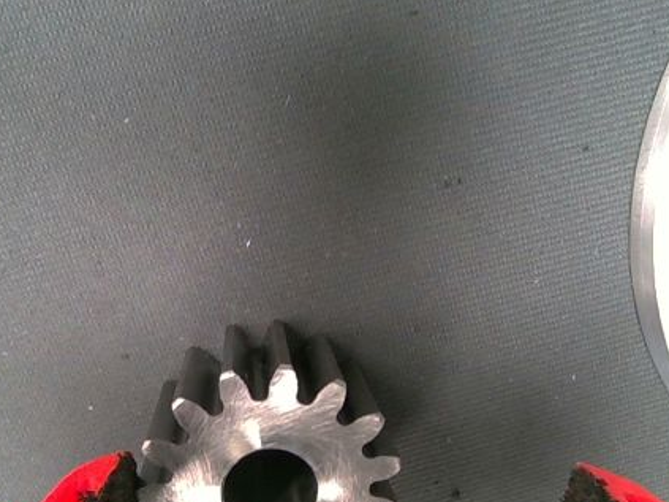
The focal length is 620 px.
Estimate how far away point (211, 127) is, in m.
0.103
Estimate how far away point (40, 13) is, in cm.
9.6
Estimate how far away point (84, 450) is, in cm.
11.7
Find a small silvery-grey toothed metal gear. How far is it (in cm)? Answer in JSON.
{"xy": [260, 441], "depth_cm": 9.2}
